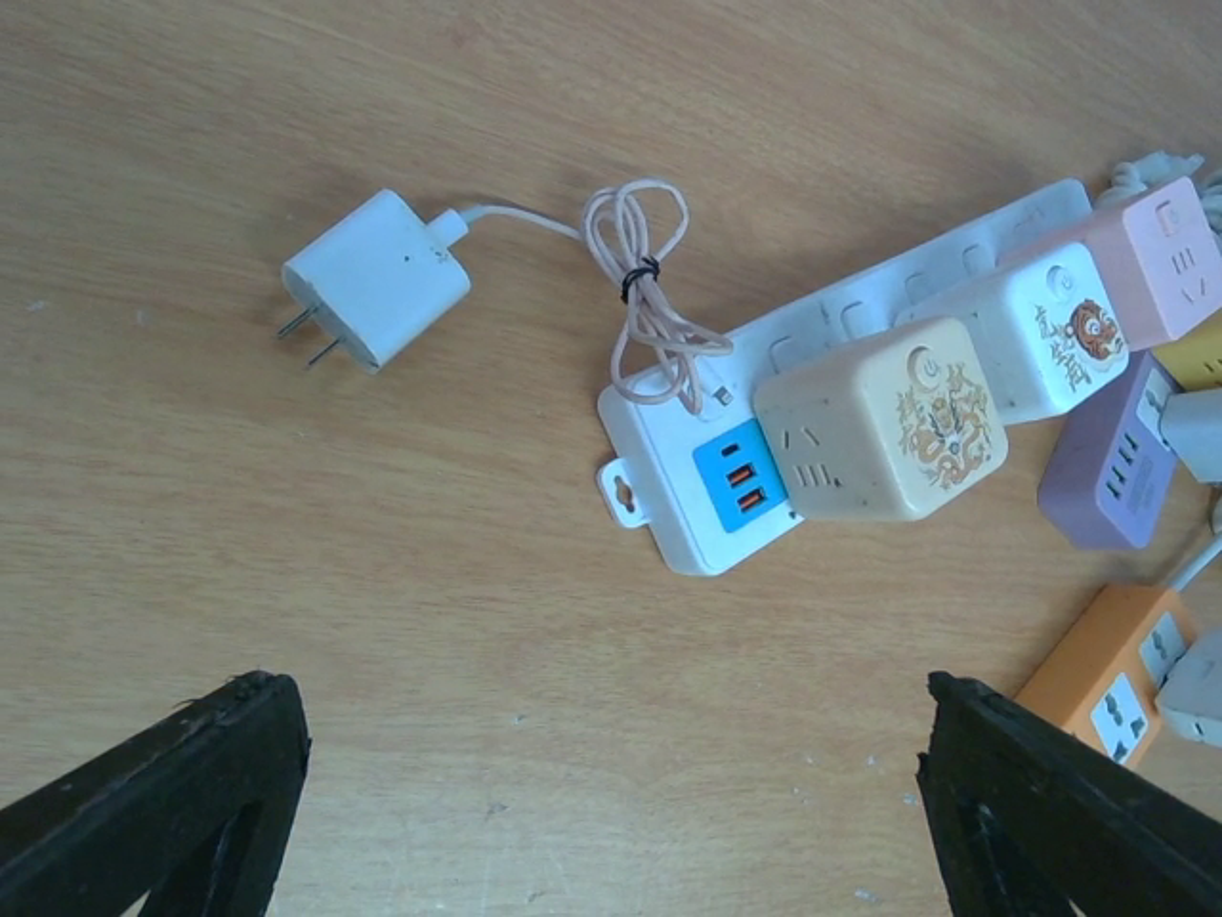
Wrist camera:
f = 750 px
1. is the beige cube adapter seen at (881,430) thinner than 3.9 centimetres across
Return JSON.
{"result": false}
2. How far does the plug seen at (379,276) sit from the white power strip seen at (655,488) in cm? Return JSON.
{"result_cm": 11.8}
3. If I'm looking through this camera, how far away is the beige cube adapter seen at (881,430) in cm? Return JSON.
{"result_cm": 23.2}
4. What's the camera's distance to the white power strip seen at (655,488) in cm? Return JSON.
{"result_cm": 27.1}
